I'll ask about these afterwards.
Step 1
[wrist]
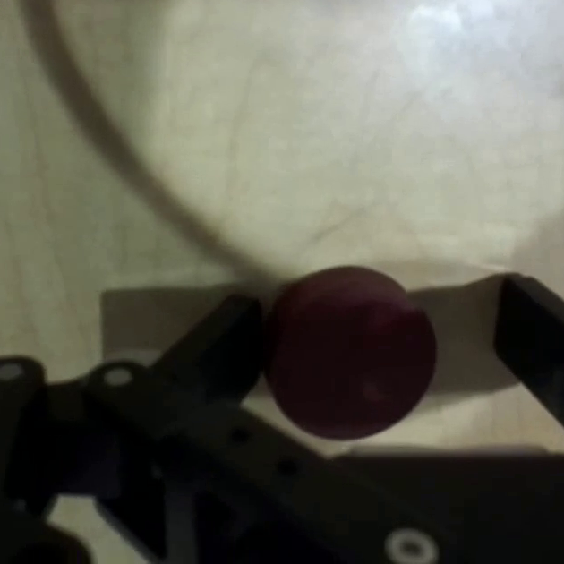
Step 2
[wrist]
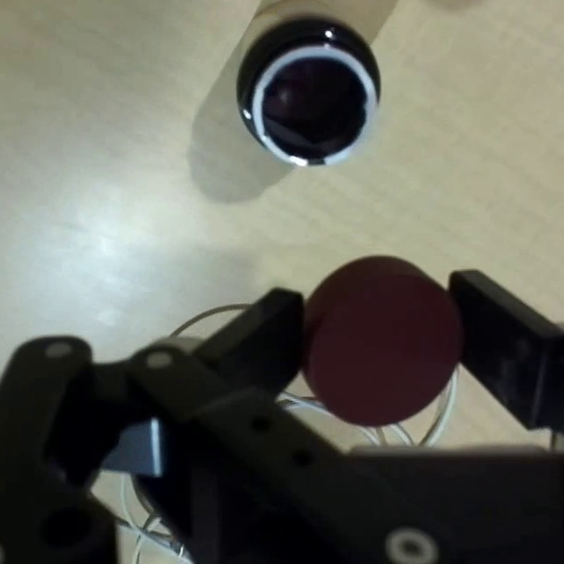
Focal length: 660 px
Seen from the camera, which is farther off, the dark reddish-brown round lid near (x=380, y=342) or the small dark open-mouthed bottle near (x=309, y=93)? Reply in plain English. Given the dark reddish-brown round lid near (x=380, y=342) and the small dark open-mouthed bottle near (x=309, y=93), the farther one from the lens is the small dark open-mouthed bottle.
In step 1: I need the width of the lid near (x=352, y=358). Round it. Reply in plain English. Width-wise, the lid near (x=352, y=358) comes in at 4 cm.
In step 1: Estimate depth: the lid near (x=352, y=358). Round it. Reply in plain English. The photo places the lid near (x=352, y=358) at a depth of 14 cm.
